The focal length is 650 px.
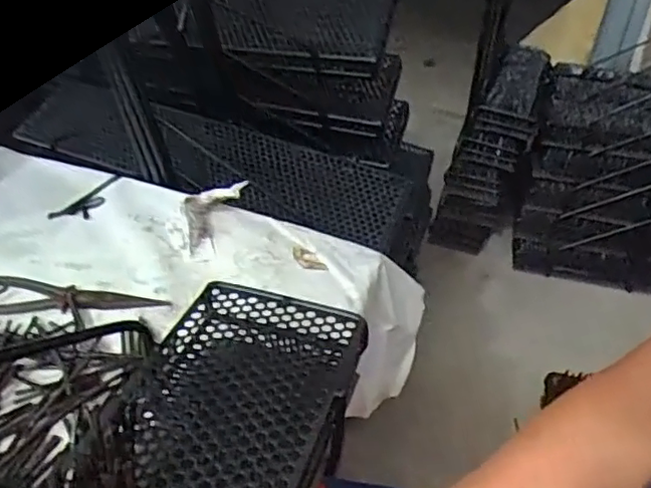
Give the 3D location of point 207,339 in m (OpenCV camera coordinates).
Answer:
(-0.094, 0.077, 0.522)

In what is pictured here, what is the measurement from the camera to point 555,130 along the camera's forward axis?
64.21 inches

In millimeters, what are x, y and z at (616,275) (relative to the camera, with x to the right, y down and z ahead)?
(788, 86, 1721)

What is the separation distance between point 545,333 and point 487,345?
16.0 cm

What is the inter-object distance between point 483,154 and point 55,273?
1231 millimetres

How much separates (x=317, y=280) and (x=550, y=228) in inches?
46.26

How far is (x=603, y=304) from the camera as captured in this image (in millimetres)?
1701

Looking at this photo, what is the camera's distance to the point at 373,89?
1082 mm

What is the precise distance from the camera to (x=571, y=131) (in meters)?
1.581

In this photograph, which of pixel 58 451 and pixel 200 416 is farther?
pixel 58 451

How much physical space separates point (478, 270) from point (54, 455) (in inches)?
53.89

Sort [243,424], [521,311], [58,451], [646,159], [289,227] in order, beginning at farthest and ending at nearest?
[521,311]
[646,159]
[289,227]
[58,451]
[243,424]

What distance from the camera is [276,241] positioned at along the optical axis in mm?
799

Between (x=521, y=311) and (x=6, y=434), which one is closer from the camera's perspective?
(x=6, y=434)

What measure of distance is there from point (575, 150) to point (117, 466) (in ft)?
4.782

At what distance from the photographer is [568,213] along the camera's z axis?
1.684 meters

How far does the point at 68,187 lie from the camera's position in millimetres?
871

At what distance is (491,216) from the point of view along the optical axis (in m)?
1.765

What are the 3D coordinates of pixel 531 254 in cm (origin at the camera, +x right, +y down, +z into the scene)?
(57.0, 2.9, 176.5)

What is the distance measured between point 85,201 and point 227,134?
0.894 ft

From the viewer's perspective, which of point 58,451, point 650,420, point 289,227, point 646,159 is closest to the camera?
point 650,420

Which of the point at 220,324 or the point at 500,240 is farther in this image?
the point at 500,240

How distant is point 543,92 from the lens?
176.0 centimetres
